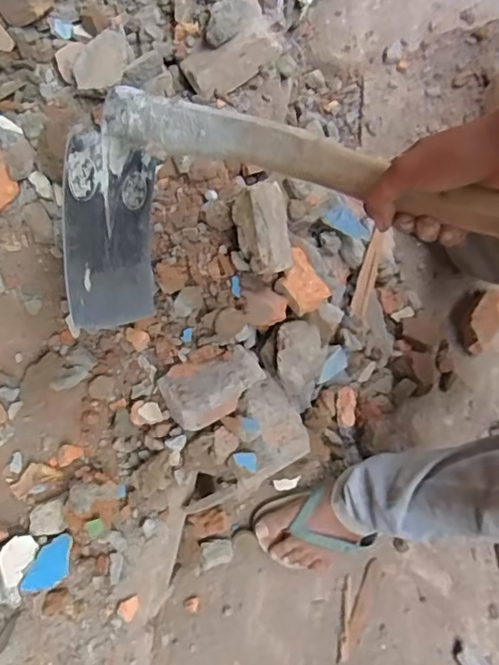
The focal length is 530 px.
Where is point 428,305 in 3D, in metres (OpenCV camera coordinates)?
(0.309, -0.060, 1.065)

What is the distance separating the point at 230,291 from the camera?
2.470 feet

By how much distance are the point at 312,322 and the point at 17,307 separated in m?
0.448

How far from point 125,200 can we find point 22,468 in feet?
1.314

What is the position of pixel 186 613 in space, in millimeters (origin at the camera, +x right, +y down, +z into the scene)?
(-108, 419, 826)

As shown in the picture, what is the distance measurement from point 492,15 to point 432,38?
169 mm

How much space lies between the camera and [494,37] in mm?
1260

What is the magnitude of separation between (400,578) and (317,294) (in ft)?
1.573

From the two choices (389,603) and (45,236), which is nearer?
(45,236)

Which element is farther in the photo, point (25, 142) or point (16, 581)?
point (25, 142)

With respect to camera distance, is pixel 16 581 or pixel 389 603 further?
pixel 389 603

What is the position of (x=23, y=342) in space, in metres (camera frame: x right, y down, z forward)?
(-0.349, 0.013, 0.751)

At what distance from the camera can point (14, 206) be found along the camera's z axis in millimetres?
761

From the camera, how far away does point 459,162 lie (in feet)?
1.391

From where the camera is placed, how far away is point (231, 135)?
0.520m

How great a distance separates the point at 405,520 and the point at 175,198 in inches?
21.89

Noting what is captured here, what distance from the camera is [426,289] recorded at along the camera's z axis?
107.4 centimetres

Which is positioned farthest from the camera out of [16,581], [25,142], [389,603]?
[389,603]

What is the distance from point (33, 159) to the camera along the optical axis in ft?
2.494

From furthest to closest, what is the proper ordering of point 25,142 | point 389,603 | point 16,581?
1. point 389,603
2. point 25,142
3. point 16,581

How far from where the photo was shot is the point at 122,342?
77.9 cm

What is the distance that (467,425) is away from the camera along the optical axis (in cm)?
102.6

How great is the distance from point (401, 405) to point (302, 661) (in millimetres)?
430
